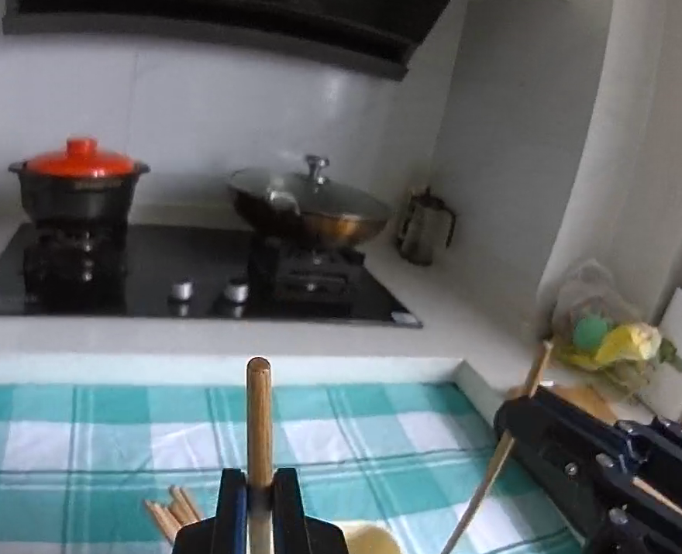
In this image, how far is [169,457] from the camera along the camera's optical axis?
1.600 feet

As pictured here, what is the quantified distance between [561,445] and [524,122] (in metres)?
0.984

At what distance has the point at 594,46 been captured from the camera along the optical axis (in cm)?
78.8

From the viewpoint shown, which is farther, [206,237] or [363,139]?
[363,139]

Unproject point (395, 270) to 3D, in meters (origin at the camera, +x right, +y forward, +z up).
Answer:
(0.129, 1.127, 0.018)

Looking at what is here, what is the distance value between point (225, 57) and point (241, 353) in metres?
0.719

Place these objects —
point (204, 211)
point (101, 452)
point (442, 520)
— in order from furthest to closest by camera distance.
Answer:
point (204, 211) > point (442, 520) > point (101, 452)

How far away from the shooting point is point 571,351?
0.884 metres

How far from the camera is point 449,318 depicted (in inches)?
37.07

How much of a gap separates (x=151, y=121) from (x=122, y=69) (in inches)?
5.60

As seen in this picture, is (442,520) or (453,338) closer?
(442,520)

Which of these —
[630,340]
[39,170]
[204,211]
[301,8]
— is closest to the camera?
[39,170]

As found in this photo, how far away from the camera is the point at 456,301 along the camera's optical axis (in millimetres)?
1043

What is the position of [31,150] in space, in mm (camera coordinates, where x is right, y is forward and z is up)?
(-664, 883, 314)

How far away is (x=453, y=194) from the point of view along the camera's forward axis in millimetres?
1202

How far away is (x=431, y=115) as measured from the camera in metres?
1.245

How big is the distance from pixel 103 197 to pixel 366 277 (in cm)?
54.6

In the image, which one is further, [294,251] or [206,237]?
[206,237]

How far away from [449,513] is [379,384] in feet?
0.840

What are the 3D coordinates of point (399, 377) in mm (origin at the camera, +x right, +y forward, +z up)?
(96, 753, -158)

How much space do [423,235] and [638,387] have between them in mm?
644

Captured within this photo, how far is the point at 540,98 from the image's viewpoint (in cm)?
93.8

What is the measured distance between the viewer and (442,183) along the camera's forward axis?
125.0 centimetres
